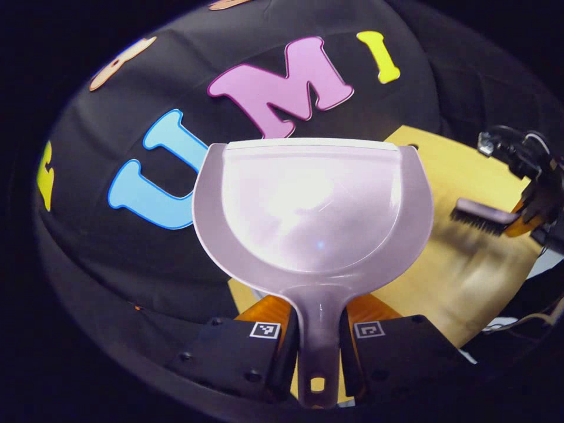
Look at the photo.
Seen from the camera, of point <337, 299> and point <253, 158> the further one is point <253, 158>.
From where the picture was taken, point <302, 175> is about 6.0 inches away.
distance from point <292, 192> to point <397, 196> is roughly 3.6 inches
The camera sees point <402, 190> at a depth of 5.5 inches.
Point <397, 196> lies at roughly 5.5 inches from the camera.
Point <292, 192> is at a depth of 6.1 inches.
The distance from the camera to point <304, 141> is 5.8 inches.
